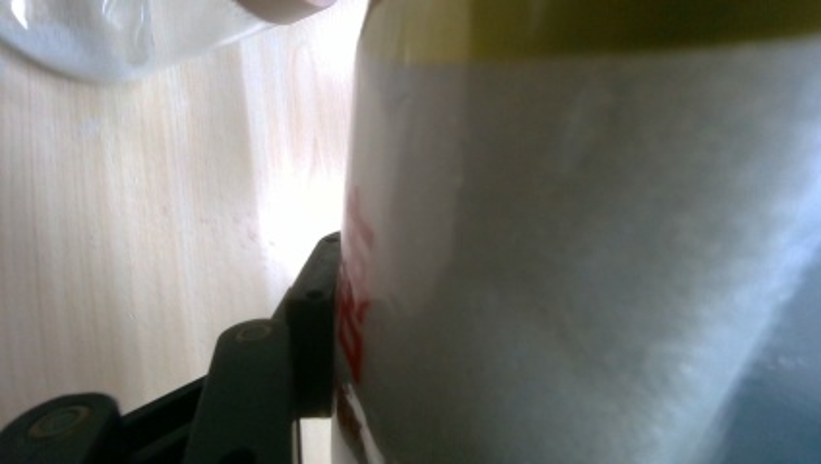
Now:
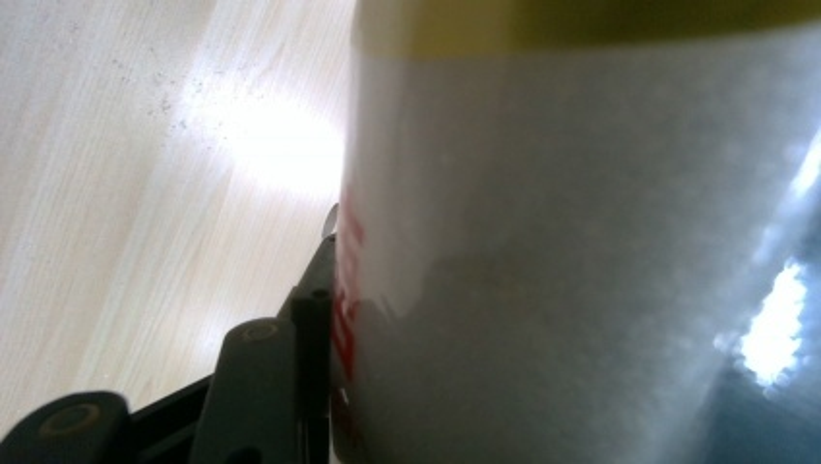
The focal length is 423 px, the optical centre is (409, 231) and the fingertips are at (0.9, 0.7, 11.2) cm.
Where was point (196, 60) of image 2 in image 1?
[257, 188]
